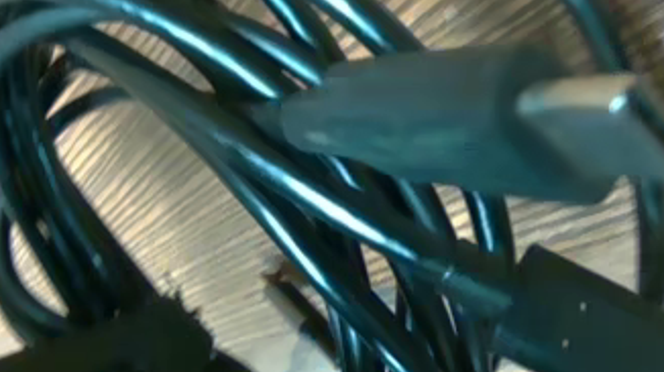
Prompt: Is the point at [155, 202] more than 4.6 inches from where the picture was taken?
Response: Yes.

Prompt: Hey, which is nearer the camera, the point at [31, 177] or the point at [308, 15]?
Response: Pretty sure it's the point at [308, 15].

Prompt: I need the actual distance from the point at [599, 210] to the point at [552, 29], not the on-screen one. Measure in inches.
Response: I'd say 1.4 inches.

